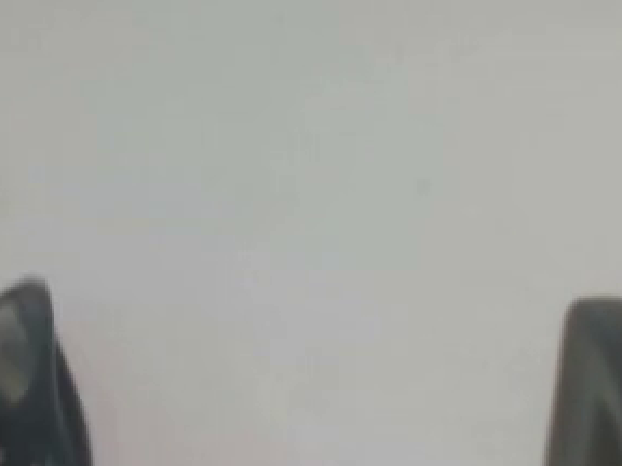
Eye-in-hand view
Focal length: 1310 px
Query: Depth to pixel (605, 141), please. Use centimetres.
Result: Roughly 48.7 cm
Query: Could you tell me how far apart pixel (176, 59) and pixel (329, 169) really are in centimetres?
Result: Roughly 11.1 cm
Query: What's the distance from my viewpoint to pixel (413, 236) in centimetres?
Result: Roughly 44.1 cm
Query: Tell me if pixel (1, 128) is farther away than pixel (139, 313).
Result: Yes
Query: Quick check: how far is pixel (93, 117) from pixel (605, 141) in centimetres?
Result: Roughly 19.3 cm
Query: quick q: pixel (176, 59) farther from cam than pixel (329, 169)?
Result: Yes
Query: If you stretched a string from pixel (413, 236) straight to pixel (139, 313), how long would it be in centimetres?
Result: Roughly 9.6 cm
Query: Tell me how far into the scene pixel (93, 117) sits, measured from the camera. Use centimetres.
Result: Roughly 51.3 cm
